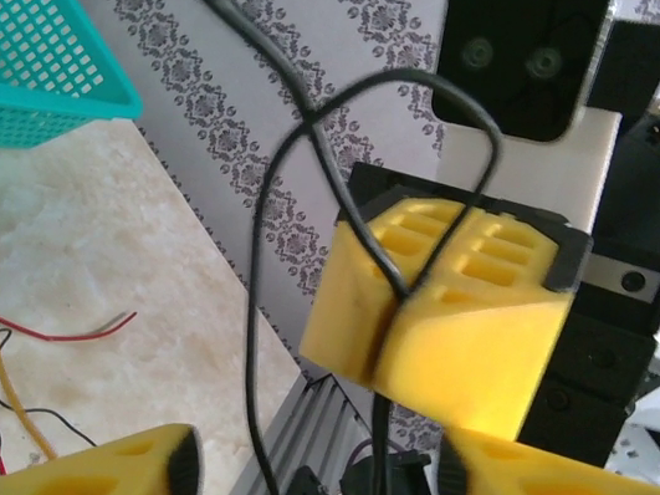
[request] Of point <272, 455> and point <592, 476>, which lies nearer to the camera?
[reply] point <592, 476>
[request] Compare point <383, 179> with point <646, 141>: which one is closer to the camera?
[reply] point <383, 179>
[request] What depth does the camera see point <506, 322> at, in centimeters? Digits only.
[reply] 8.7
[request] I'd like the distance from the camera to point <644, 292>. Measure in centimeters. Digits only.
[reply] 14.0
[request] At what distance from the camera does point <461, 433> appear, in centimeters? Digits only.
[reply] 8.6
